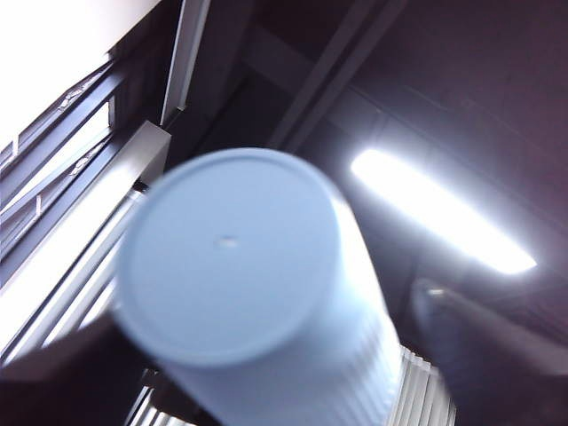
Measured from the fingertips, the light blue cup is 0.053m away.
